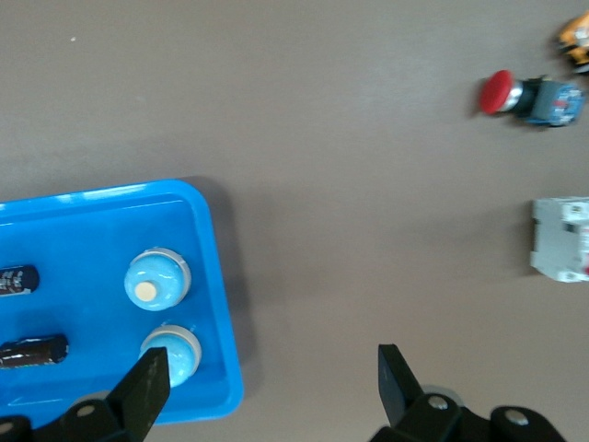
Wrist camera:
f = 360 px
Question: What distance separates the bells at pixel column 156, row 280 from the white breaker at pixel column 562, row 239 in inches? Number only.
Answer: 15.1

Question: Give the depth of the surface at column 216, row 241 relative to the camera. Measure in inches. Number only.
Answer: 14.8

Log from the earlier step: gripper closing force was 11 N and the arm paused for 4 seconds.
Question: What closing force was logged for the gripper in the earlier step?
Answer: The logged gripper closing force was 11 N.

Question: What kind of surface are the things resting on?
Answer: A plain grey-beige surface

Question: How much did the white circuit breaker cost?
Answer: The photo can't show what the circuit breaker cost, so I can't tell.

Question: Which is the far one, the surface at column 70, row 320 or the white breaker at pixel column 562, row 239?
Answer: surface at column 70, row 320

Question: The bells at pixel column 156, row 280 — depth in inches? Number only.
Answer: 13.6

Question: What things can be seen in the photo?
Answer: There is a blue tray holding two dark cylinders and two light blue rounded objects, plus a red push button, a white circuit breaker, a partly visible orange object and black gripper fingers.

